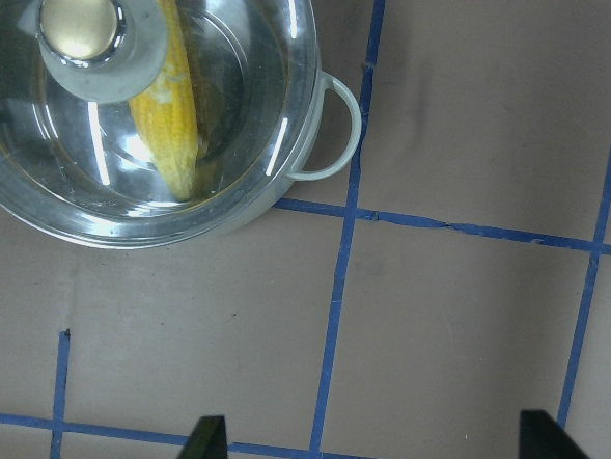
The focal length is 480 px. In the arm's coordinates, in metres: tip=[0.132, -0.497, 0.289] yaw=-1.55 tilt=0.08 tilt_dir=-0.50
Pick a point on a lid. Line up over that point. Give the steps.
Lid: pixel (227, 93)
Spot straight below the gripper: (336, 297)
Error right in the picture: about -0.086 m
Error up in the picture: about 0.175 m
Picture right, in the arm's axes = (cos(yaw), sin(yaw)) = (cos(-1.55), sin(-1.55)) = (0.021, -1.000)
Picture up, in the arm's axes = (-sin(yaw), cos(yaw)) = (1.000, 0.021)
Move = error right * picture right + error up * picture up = -0.086 * (0.021, -1.000) + 0.175 * (1.000, 0.021) = (0.173, 0.090) m
New position = tip + move = (0.132, -0.497) + (0.173, 0.090) = (0.305, -0.407) m
Length of the move = sqrt(0.173^2 + 0.090^2) = 0.195 m
Lined up before the move (within 0.02 m)? 0.195 >= 0.02, so no
